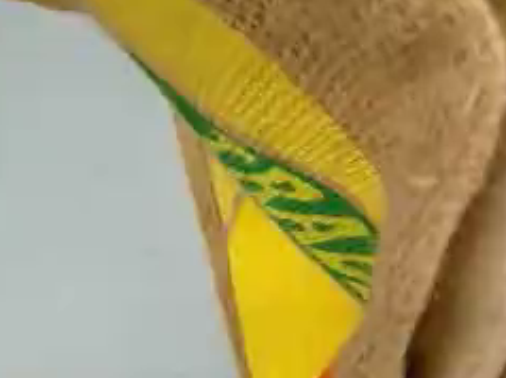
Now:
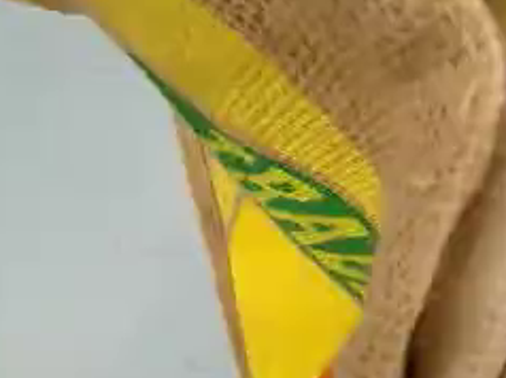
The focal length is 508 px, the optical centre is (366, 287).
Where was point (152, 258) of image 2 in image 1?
[136, 260]
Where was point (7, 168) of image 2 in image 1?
out of view
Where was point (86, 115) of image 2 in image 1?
[63, 108]
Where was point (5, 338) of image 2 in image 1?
out of view
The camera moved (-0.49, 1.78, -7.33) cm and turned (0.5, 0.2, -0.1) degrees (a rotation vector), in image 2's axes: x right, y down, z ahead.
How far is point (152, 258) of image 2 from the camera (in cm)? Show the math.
Same point in image 1: (136, 260)
Lens distortion: small
With the camera's turn undone = (136, 260) rotated by (-0.5, -0.2, 0.1) degrees = (134, 264)
Shift in x = 134 - 152 = -18 px
Pixels from centre = 134 - 366 = -232 px
Depth = (focal length · move right - pixels from centre · move ahead) / shift = (508 · (-0.49) - (-232) · (-7.33)) / (-18) = (-248.92 - 1700.56) / (-18) = -1949.48 / (-18) = 108.3 cm
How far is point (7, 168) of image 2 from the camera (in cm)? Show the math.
Same point in image 1: out of view, so can't triangulate
Depth ≈ 105.8 cm
